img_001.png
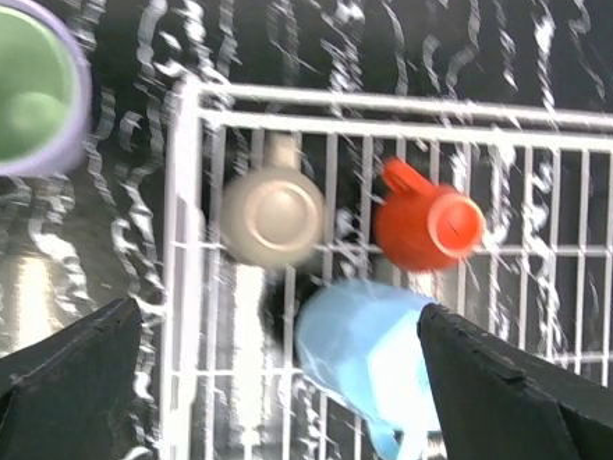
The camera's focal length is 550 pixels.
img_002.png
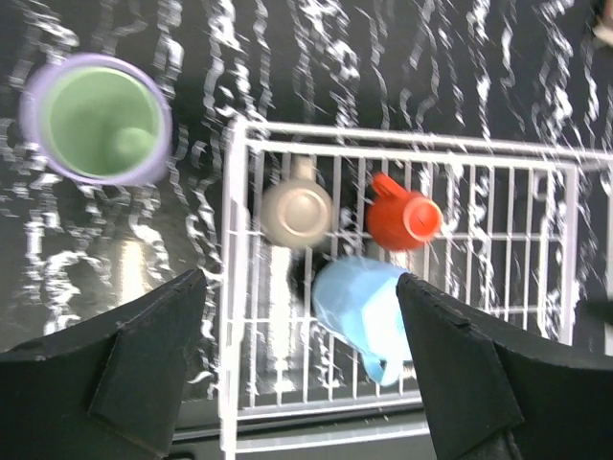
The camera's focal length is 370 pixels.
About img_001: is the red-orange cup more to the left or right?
right
